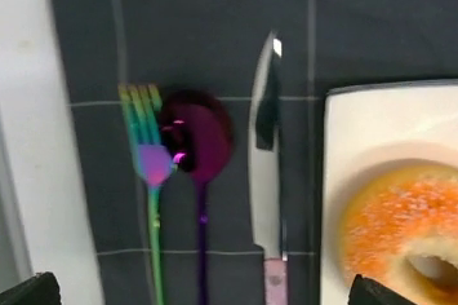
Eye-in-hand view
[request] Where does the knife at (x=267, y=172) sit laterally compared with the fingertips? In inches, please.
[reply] Close to 1.2 inches right.
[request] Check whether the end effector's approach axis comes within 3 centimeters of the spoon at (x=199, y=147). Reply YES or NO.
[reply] NO.
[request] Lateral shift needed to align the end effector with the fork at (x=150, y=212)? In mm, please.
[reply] Should be 36 millimeters left.
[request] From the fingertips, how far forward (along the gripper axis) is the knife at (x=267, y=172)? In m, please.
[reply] 0.115 meters along the approach axis.
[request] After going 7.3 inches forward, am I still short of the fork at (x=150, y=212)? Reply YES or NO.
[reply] NO.
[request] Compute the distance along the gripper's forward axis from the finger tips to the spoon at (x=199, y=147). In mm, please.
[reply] Around 111 millimeters forward.
